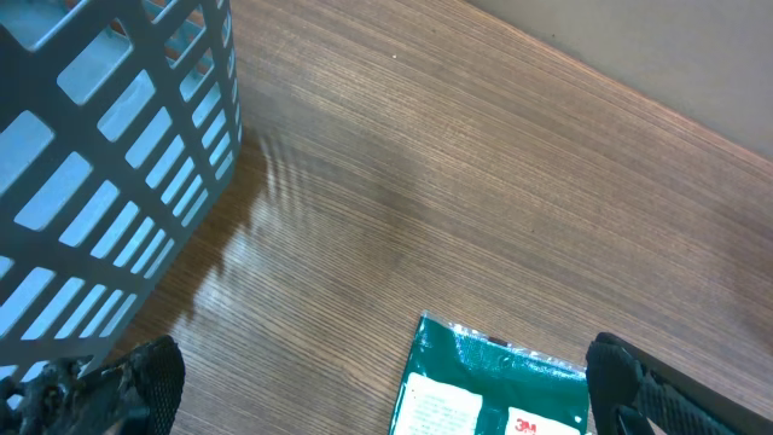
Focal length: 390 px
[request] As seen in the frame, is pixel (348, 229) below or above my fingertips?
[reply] above
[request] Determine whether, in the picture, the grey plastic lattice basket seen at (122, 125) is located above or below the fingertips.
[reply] above
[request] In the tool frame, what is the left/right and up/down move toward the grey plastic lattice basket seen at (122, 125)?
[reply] left by 9.9 cm; up by 4.0 cm
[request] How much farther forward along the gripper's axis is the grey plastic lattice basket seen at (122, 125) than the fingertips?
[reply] about 7.5 cm
